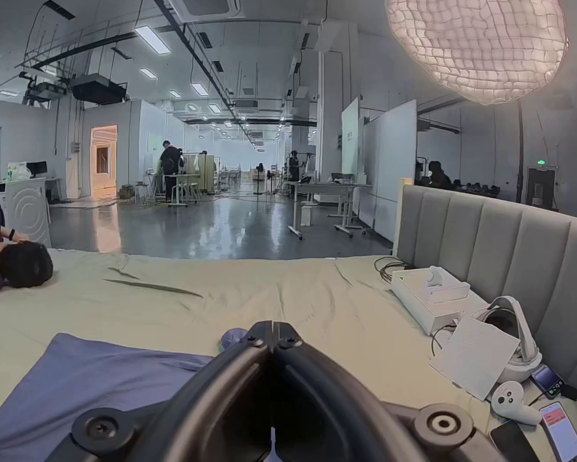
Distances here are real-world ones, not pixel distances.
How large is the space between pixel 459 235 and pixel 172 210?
5.228 metres

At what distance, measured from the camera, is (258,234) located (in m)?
3.461

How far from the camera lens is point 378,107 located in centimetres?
593.0

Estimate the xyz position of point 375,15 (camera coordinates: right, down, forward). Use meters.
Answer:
(2.208, -5.086, 4.211)

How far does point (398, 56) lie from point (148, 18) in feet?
21.145

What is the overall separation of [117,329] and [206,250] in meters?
2.281

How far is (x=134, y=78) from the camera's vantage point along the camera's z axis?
18.000ft

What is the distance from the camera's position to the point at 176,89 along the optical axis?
251.29 inches

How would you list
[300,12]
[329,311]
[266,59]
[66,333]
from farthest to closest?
[266,59] > [300,12] > [329,311] > [66,333]

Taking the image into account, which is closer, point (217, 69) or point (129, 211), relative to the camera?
point (129, 211)

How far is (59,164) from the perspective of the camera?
488.0 centimetres

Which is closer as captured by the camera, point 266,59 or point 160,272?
point 160,272

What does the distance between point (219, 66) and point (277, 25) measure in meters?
2.140

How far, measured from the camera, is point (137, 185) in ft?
18.783

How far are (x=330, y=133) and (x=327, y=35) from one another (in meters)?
2.448

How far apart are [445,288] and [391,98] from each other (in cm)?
687.7

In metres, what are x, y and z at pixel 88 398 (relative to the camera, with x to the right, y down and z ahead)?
(-0.349, 0.310, 0.278)

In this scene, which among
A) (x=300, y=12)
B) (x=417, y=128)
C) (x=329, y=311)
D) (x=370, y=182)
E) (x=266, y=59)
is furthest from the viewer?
(x=266, y=59)

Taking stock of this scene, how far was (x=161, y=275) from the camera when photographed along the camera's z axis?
84.6cm

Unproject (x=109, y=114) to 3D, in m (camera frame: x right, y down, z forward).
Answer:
(-5.288, -3.436, 5.559)

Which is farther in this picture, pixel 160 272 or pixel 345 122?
pixel 345 122

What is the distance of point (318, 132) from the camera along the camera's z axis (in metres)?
5.850

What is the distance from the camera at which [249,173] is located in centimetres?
684.8
